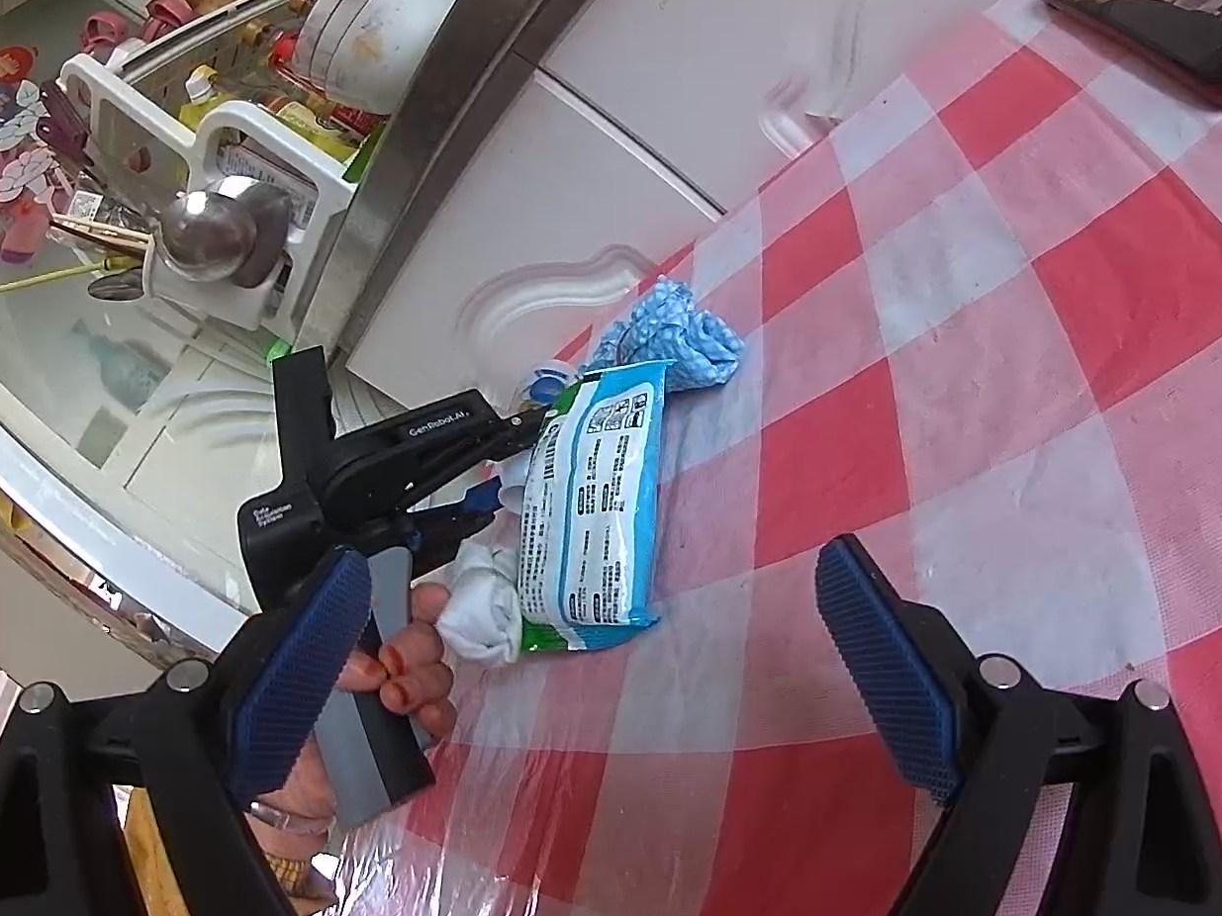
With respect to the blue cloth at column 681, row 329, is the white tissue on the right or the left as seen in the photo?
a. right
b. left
b.
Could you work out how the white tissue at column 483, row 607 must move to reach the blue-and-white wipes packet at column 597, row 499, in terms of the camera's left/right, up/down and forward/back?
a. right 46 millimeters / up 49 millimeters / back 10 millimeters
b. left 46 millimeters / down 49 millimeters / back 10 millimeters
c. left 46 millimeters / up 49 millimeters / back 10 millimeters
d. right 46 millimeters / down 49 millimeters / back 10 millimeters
a.
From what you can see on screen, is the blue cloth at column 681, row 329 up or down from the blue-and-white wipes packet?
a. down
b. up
b.
